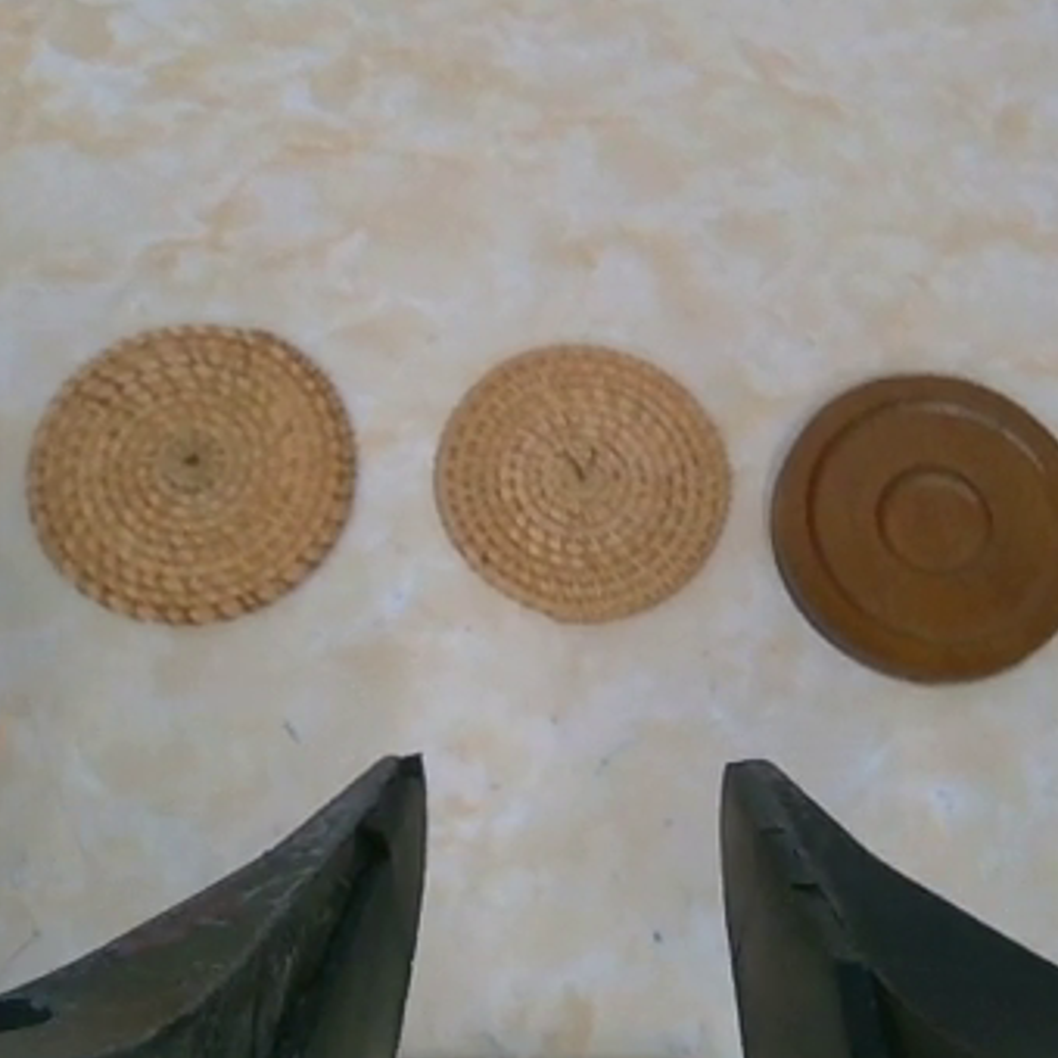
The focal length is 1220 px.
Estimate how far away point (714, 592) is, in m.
0.409
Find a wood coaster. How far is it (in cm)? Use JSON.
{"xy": [931, 533], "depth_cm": 41.4}
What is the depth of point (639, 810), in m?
0.387
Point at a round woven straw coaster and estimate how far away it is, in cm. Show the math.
Position in the image: (191, 458)
Edge pixels: (29, 476), (353, 476)
Apparent size = 353 - 29 = 324 px
True size ≈ 10.7 cm
Depth = focal length * true size / apparent size = 1220 * 10.7 / 324 = 40.3 cm
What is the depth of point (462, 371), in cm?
42.5
